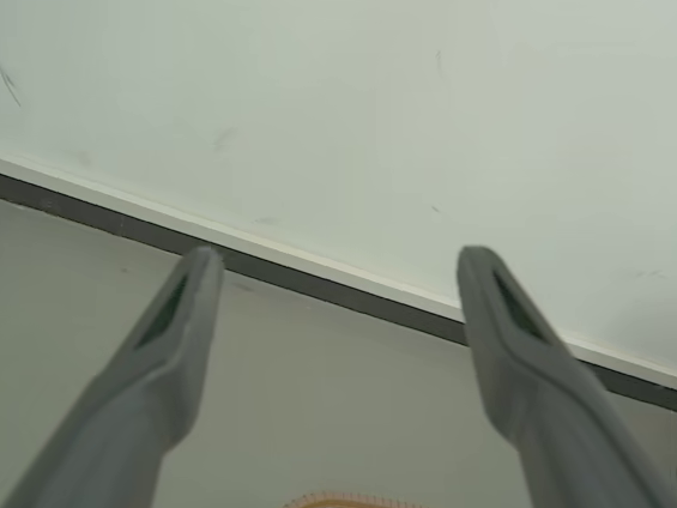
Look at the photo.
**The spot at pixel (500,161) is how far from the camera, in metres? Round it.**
0.70

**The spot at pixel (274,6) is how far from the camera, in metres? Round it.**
0.61

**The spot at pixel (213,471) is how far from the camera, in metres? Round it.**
0.61

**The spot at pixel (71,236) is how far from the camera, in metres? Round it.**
0.78

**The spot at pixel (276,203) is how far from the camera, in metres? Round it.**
0.76

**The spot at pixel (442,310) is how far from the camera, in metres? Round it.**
0.83

